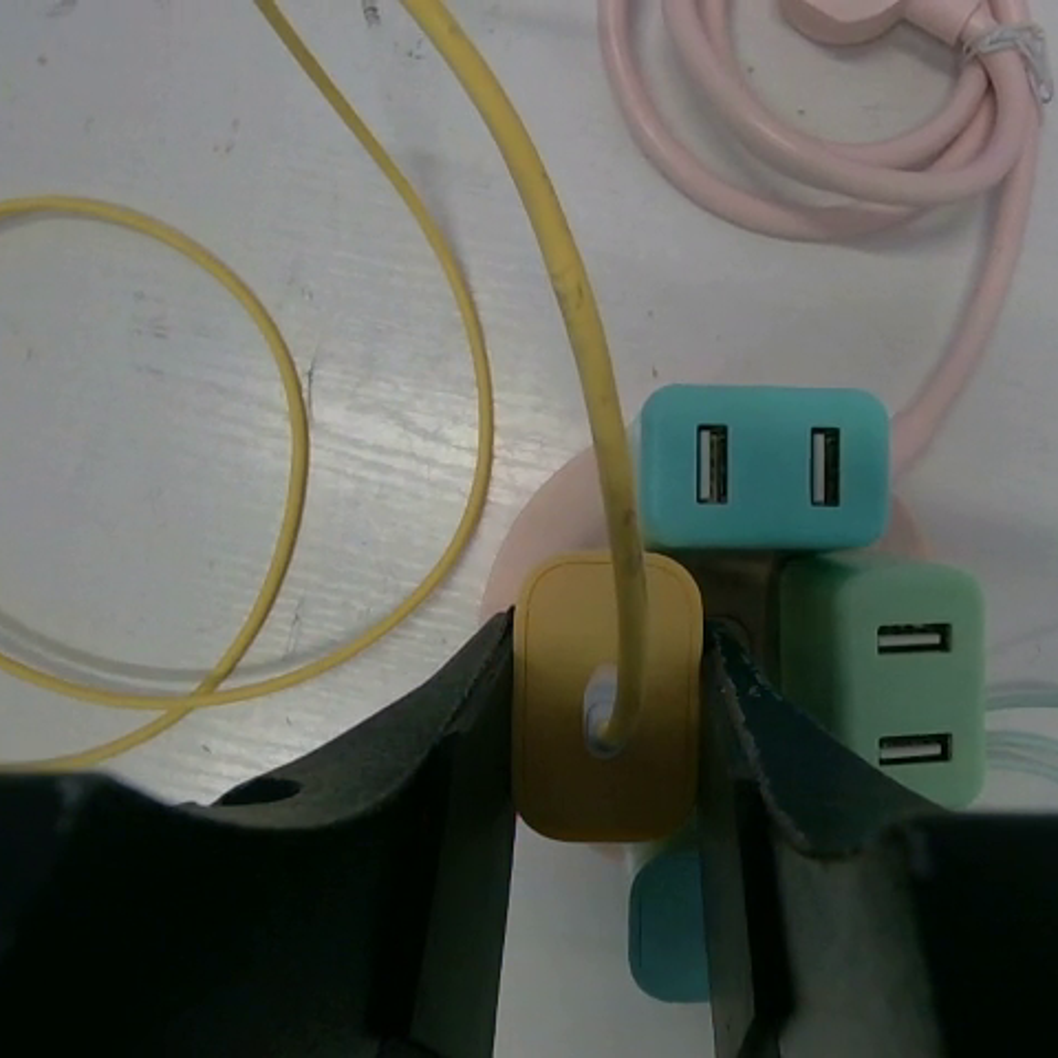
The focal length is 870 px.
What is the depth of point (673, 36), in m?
0.195
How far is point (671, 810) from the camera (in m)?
0.128
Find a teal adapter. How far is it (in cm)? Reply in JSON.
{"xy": [750, 468], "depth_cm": 13.4}
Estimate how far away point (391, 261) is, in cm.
20.1
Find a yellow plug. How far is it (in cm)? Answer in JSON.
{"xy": [574, 794], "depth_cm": 12.6}
